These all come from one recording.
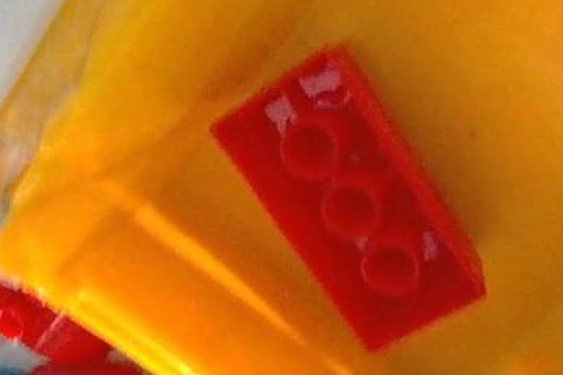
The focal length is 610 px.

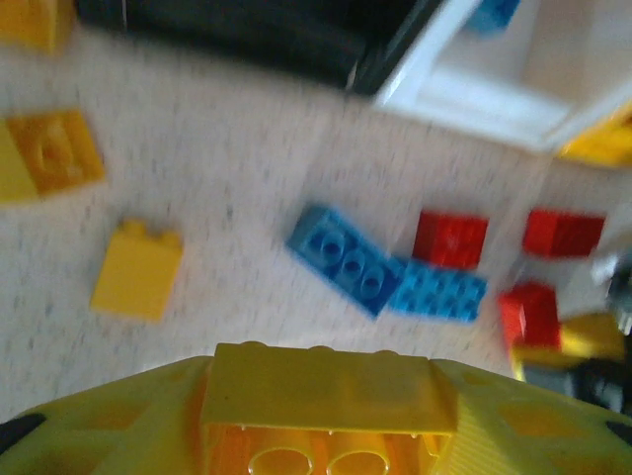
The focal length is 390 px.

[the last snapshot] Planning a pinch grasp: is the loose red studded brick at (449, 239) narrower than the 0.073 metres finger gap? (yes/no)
Yes.

